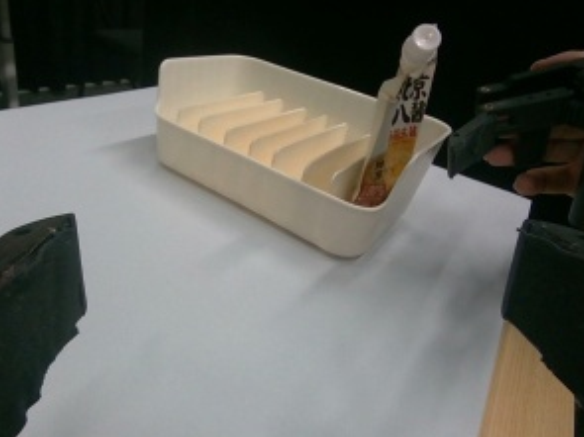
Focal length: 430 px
For this image, determine the depth of the spot at (535, 402).
Answer: about 25.5 centimeters
Give me the depth of the spot at (155, 95).
Answer: about 57.2 centimeters
Now determine: the spot at (260, 155) or the spot at (547, 234), which is farther from the camera?
Answer: the spot at (260, 155)
